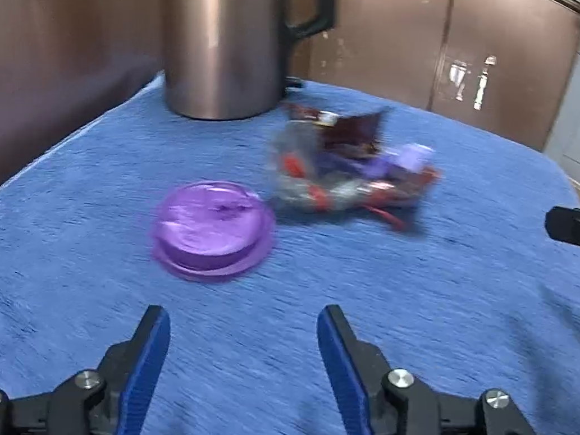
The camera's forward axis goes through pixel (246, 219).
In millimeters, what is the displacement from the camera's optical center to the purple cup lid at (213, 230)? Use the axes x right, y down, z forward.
-20, 6, 219
